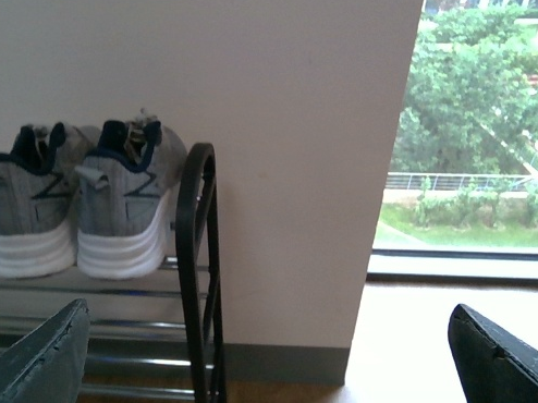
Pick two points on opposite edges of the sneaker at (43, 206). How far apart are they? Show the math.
Real size ≈ 14.1 cm
Edges: (43, 127), (43, 275)
Size in the image = 275 - 127 = 148 px
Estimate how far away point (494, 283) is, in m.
1.060
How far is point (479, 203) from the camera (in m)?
1.006
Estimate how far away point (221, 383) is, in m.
0.745
